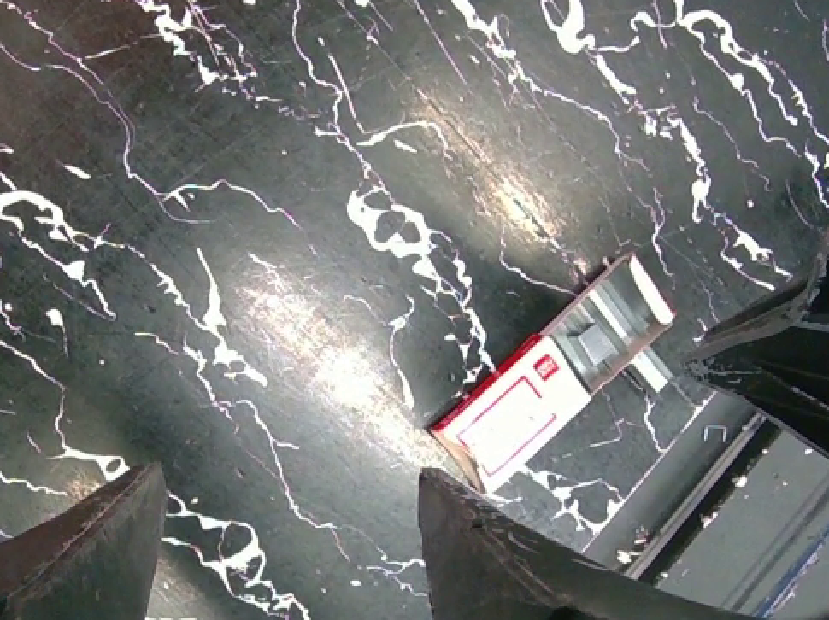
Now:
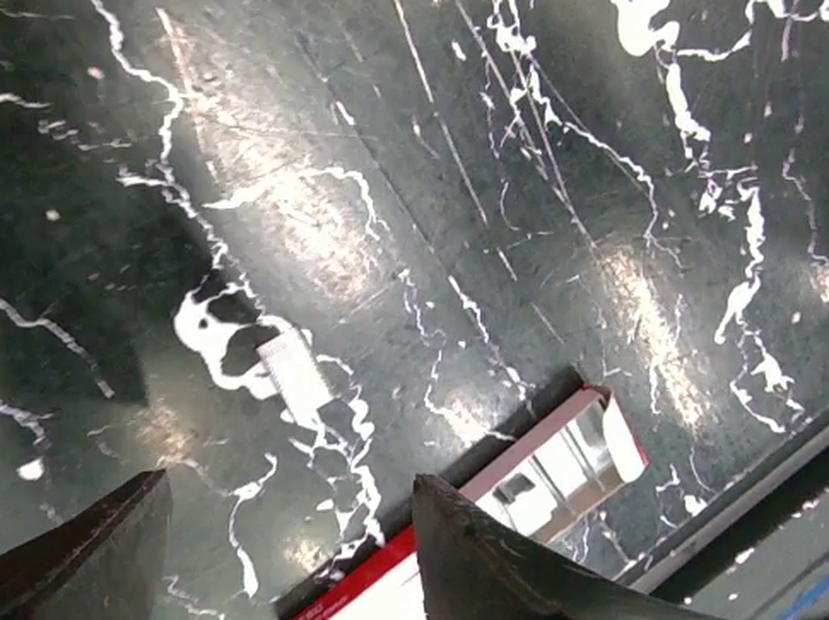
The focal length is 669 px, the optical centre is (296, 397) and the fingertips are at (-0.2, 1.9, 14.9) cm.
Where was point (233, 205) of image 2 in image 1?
[371, 144]
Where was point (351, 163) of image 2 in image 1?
[429, 118]
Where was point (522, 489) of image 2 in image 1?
[586, 326]
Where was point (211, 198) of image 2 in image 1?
[359, 140]
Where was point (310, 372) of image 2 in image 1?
[426, 241]
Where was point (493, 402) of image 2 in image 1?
[546, 264]
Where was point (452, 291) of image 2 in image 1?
[501, 189]
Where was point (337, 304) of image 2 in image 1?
[435, 198]
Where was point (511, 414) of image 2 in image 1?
[562, 272]
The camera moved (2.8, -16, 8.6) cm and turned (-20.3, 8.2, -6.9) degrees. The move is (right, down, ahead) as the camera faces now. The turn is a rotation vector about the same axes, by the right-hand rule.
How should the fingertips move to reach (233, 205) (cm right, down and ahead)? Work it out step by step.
Match in image 1: (371, 144)
Lens distortion: small
Without the rotation = (371, 144) rotated by (20.3, -8.2, 6.9) degrees = (333, -171)
Parallax in y = -171 - 205 = -376 px
Pixels from centre = -171 - 397 = -568 px
Depth = (focal length · move down - pixels from centre · move ahead) / parallax = (669 · (-16) - (-568) · 8.6) / (-376) = (-10704 - (-4884.8)) / (-376) = -5819.2 / (-376) = 15.5 cm
Right of the camera = (x - centre x) · depth / focal length = (233 - 296) · 15.5 / 669 = -1.5 cm
Down from the camera = (y - centre y) · depth / focal length = (205 - 397) · 15.5 / 669 = -4.4 cm
Offset = (right, down, depth) - fingertips = (-1.5, -4.4, 15.5) - (-0.2, 1.9, 14.9) = (-1.3, -6.3, 0.6) cm
Between the fingers? no
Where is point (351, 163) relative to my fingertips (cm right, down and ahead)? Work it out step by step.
Match in image 1: (429, 118)
Lens distortion: small
Without the rotation = (429, 118) rotated by (20.3, -8.2, 6.9) degrees = (407, -193)
Parallax in y = -193 - 163 = -356 px
Pixels from centre = -193 - 397 = -590 px
Depth = (focal length · move down - pixels from centre · move ahead) / parallax = (669 · (-16) - (-590) · 8.6) / (-356) = (-10704 - (-5074)) / (-356) = -5630 / (-356) = 15.8 cm
Right of the camera = (x - centre x) · depth / focal length = (351 - 296) · 15.8 / 669 = 1.3 cm
Down from the camera = (y - centre y) · depth / focal length = (163 - 397) · 15.8 / 669 = -5.5 cm
Offset = (right, down, depth) - fingertips = (1.3, -5.5, 15.8) - (-0.2, 1.9, 14.9) = (1.5, -7.4, 0.9) cm
Between the fingers? no
